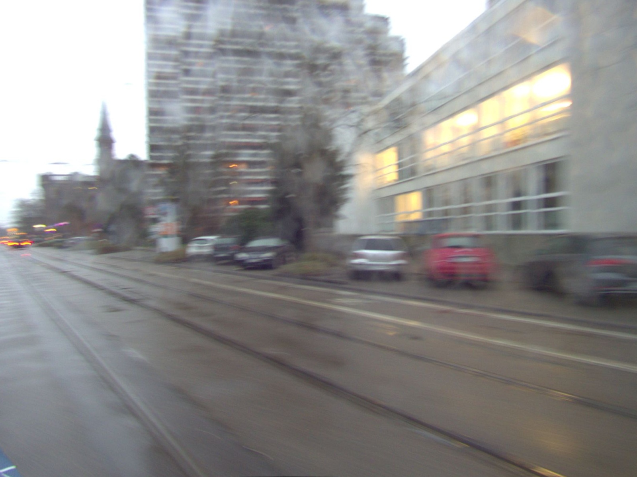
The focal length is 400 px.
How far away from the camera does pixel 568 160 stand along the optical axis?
52.2 feet

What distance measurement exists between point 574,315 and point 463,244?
3.83 metres

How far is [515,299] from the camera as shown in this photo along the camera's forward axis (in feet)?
28.4

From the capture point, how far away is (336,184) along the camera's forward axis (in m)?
22.1

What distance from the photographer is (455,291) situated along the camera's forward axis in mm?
10379

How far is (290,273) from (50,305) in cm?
722

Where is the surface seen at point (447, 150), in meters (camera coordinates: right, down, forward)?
(8.41, -5.64, 26.79)

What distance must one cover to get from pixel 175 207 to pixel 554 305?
26.3 meters

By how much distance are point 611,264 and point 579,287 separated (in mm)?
945

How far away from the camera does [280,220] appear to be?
25.2 metres

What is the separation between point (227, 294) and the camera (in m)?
9.54

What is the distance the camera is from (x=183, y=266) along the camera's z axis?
64.9 feet

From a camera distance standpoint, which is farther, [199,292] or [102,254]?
[102,254]

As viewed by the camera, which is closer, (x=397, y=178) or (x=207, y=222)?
(x=397, y=178)

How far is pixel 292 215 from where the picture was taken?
2362 centimetres

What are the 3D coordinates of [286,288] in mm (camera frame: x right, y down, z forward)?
(-914, 1351, 10952)

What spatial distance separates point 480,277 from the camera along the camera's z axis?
34.6 feet

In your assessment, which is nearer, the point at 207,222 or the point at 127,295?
the point at 127,295

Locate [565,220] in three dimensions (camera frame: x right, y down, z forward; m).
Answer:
(9.54, -0.71, 16.18)

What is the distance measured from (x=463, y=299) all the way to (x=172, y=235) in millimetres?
23439

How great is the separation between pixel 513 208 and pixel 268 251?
13315 mm

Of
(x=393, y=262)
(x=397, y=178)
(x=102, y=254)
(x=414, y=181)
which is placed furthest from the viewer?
(x=102, y=254)

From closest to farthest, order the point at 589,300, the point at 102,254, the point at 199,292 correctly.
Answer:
the point at 589,300 → the point at 199,292 → the point at 102,254
